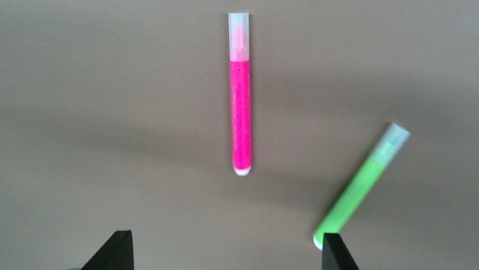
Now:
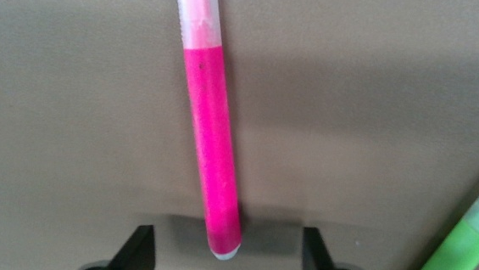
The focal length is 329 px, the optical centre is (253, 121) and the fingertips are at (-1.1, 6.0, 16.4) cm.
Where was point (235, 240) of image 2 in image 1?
[248, 163]
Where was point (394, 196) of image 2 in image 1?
[334, 144]
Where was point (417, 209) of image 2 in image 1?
[346, 150]
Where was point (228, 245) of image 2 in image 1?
[244, 164]
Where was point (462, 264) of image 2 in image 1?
[368, 180]
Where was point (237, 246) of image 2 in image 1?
[249, 167]
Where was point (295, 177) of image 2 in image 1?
[282, 131]
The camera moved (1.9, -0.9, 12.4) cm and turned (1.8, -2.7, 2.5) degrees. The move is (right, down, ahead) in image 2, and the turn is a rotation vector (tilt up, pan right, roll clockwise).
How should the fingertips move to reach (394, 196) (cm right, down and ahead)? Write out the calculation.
Match in image 1: (334, 144)
Lens distortion: small
With the camera's turn undone = (334, 144) rotated by (-1.8, 2.7, -2.5) degrees = (352, 151)
Shift in y = 151 - 196 = -45 px
Pixels from centre = 151 - 121 = 30 px
Depth = (focal length * move down - pixels from centre * move ahead) / shift = (329 * (-0.9) - 30 * 12.4) / (-45) = (-296.1 - 372) / (-45) = -668.1 / (-45) = 14.8 cm
Right of the camera = (x - centre x) * depth / focal length = (394 - 253) * 14.8 / 329 = 6.3 cm
Down from the camera = (y - centre y) * depth / focal length = (196 - 121) * 14.8 / 329 = 3.4 cm
From the fingertips = (right, down, depth) - fingertips = (6.3, 3.4, 14.8) - (-1.1, 6.0, 16.4) = (7.4, -2.6, -1.6) cm
Between the fingers? no
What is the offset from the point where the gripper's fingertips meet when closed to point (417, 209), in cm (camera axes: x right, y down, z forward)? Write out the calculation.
Match in image 1: (346, 150)
Lens distortion: small
With the camera's turn undone = (346, 150) rotated by (-1.8, 2.7, -2.5) degrees = (365, 156)
Shift in y = 156 - 209 = -53 px
Pixels from centre = 156 - 121 = 35 px
Depth = (focal length * move down - pixels from centre * move ahead) / shift = (329 * (-0.9) - 35 * 12.4) / (-53) = (-296.1 - 434) / (-53) = -730.1 / (-53) = 13.8 cm
Right of the camera = (x - centre x) * depth / focal length = (417 - 253) * 13.8 / 329 = 6.9 cm
Down from the camera = (y - centre y) * depth / focal length = (209 - 121) * 13.8 / 329 = 3.7 cm
From the fingertips = (right, down, depth) - fingertips = (6.9, 3.7, 13.8) - (-1.1, 6.0, 16.4) = (8.0, -2.3, -2.6) cm
Between the fingers? no
